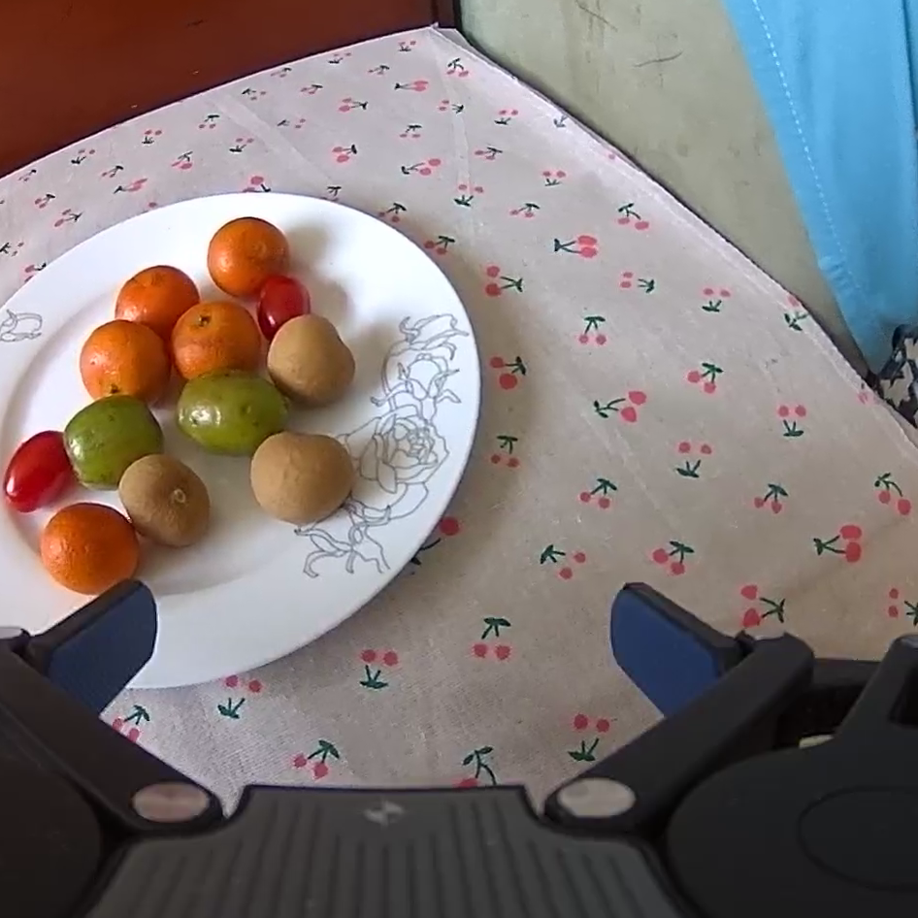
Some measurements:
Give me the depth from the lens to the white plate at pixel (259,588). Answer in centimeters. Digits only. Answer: 19.8
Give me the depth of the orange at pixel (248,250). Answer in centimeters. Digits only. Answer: 25.3
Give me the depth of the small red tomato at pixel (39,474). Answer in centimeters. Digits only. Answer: 21.9
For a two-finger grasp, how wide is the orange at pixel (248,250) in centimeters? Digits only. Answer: 3.0
